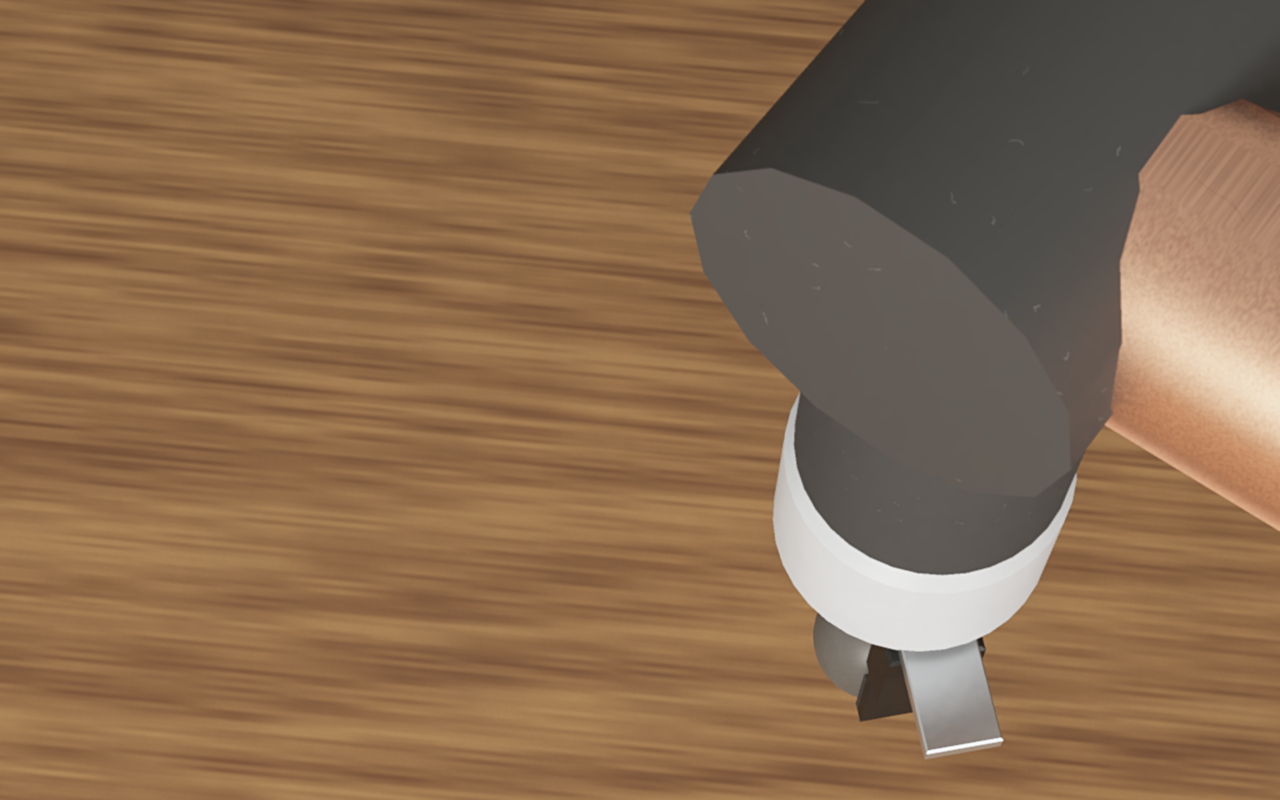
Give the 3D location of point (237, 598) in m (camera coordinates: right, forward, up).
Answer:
(-0.147, 0.951, -0.073)

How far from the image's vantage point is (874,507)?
2.082ft

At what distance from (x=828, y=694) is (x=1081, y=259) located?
18.23 inches

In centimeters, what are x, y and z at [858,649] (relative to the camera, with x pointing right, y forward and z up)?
(6.6, 78.9, -7.6)

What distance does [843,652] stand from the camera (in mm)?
791

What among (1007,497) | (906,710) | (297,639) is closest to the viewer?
(1007,497)

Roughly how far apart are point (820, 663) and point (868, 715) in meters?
0.024

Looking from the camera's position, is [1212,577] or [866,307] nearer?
[866,307]

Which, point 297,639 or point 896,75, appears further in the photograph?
point 297,639

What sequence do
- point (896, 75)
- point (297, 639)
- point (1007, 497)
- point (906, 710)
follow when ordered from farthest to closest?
point (297, 639), point (906, 710), point (1007, 497), point (896, 75)

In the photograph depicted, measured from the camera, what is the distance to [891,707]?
2.582 ft

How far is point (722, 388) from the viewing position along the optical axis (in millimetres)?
991

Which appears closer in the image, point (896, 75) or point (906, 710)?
point (896, 75)

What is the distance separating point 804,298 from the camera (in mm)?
536

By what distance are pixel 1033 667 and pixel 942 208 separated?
482mm

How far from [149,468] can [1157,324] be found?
55.2 cm

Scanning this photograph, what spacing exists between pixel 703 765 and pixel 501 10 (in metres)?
0.331

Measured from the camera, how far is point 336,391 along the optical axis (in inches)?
38.89

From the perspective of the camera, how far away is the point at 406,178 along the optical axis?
1029mm

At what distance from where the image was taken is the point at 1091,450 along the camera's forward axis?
98.2 cm

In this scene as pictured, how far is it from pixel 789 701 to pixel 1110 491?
148mm

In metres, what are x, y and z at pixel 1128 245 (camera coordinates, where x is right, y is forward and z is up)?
(0.094, 0.502, 0.030)

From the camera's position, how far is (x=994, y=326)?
1.617 feet
